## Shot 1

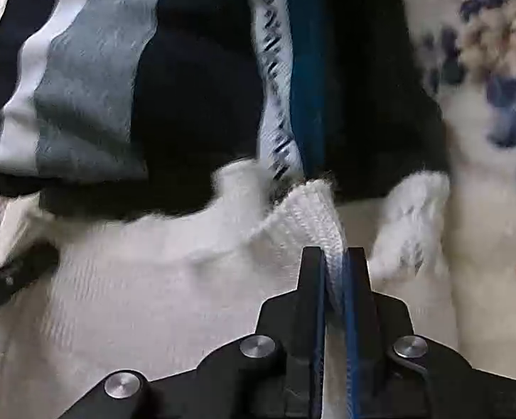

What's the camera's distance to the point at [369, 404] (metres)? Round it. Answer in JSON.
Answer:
{"answer_m": 0.07}
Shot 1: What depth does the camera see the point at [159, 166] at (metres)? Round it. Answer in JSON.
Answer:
{"answer_m": 0.24}
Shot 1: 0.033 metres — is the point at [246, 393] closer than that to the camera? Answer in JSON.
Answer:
{"answer": false}
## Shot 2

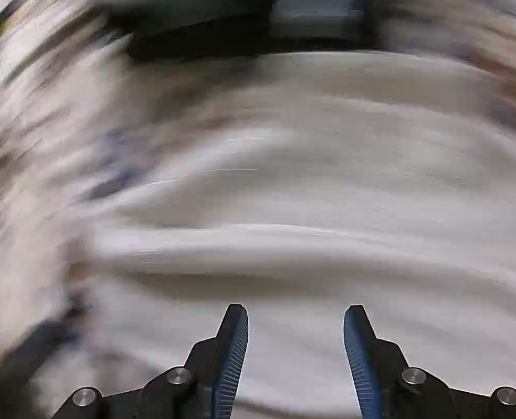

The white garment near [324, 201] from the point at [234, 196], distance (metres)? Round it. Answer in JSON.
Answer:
{"answer_m": 0.08}
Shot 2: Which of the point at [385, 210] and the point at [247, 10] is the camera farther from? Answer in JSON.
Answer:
{"answer": "point at [247, 10]"}
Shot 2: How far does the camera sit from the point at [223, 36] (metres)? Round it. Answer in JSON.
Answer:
{"answer_m": 0.32}
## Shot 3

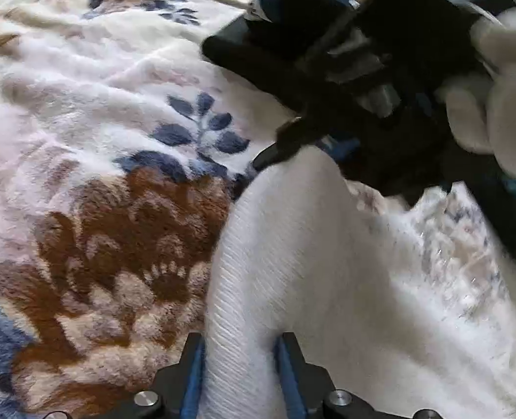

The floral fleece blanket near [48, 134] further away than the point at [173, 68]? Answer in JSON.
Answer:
{"answer": false}
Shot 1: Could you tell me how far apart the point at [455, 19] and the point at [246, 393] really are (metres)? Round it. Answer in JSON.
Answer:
{"answer_m": 0.23}
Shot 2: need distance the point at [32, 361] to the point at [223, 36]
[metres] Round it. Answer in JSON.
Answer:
{"answer_m": 0.45}
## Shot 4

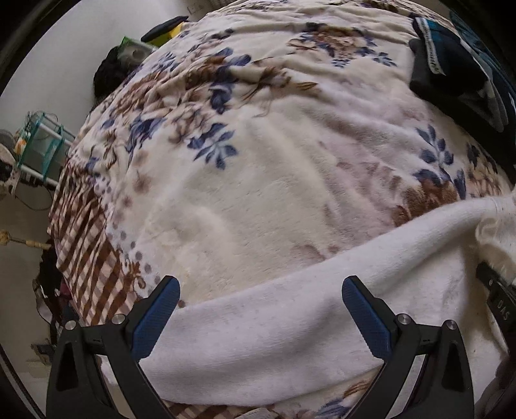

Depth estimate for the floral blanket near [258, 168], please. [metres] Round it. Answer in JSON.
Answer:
{"answer_m": 0.18}
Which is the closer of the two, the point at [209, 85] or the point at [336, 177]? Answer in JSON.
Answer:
{"answer": "point at [336, 177]"}
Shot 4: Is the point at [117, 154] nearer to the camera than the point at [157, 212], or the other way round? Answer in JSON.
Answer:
{"answer": "point at [157, 212]"}
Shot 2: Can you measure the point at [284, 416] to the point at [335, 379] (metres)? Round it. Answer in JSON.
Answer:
{"answer_m": 0.06}
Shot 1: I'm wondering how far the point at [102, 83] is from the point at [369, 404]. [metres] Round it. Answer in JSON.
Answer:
{"answer_m": 0.22}
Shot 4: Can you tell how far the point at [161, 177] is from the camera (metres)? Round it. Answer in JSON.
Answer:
{"answer_m": 0.21}
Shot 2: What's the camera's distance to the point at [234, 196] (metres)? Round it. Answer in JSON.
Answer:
{"answer_m": 0.29}
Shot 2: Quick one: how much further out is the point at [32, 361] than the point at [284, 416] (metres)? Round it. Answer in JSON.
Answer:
{"answer_m": 0.07}
